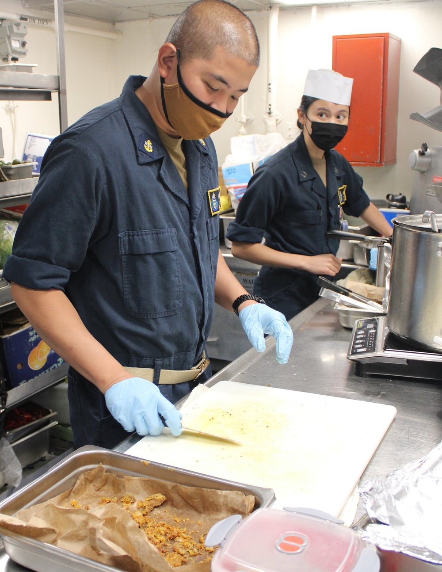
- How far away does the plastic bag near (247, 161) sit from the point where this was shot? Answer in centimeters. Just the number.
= 387.7
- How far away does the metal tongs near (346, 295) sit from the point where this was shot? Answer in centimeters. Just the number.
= 242.4
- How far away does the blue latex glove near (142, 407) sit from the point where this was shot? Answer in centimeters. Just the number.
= 175.3
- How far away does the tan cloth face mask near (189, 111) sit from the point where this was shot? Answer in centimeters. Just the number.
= 186.6
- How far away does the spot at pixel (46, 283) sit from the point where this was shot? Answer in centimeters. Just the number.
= 178.9
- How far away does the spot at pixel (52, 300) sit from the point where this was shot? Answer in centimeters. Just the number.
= 181.4
